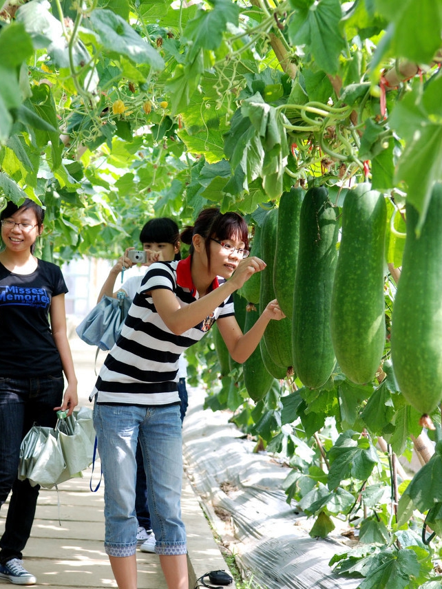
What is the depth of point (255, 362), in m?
2.79
